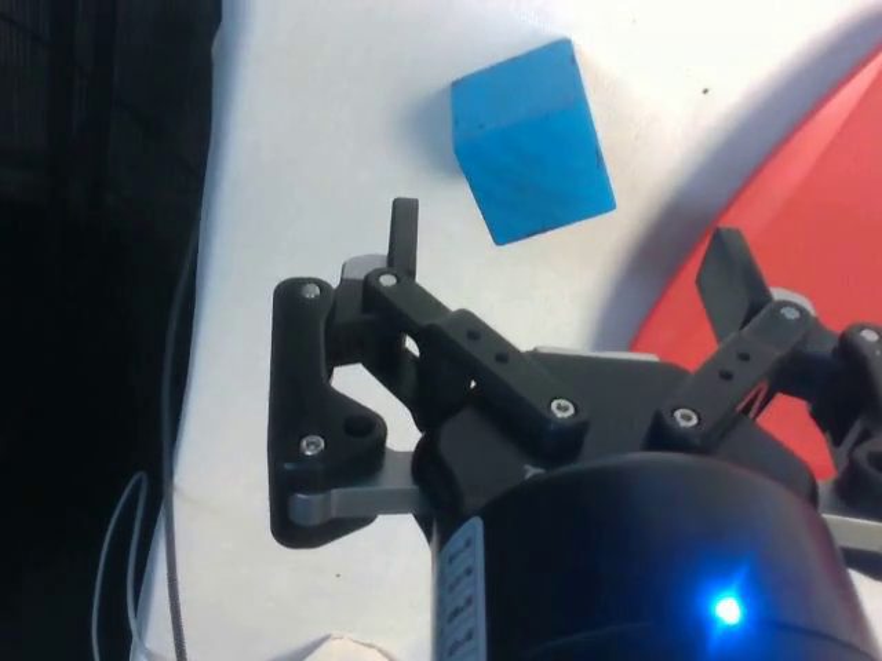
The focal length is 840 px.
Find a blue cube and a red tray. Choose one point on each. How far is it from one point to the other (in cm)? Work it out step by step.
Blue cube: pixel (531, 142), depth ≈ 29.9 cm
Red tray: pixel (827, 207), depth ≈ 37.6 cm
Offset across the image ≈ 14.0 cm
Depth offset = 37.6 - 29.9 = 7.7 cm
Straight-line distance = √(offset across the image² + depth offset²) = √(14.0² + 7.7²) = 16.0 cm
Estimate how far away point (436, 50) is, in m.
0.328
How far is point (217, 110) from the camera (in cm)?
35.8
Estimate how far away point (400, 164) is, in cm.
36.2
